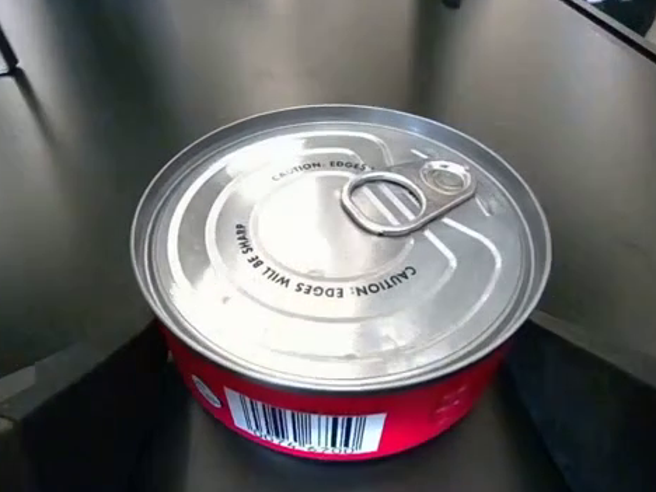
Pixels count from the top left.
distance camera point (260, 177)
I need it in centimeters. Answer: 10.2 centimeters.
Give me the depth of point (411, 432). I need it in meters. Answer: 0.085 meters.
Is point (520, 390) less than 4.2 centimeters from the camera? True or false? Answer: False.
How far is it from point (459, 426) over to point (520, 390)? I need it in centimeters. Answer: 1.6 centimeters.
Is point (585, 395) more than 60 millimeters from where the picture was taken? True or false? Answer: True.
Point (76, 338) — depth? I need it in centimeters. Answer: 11.1 centimeters.
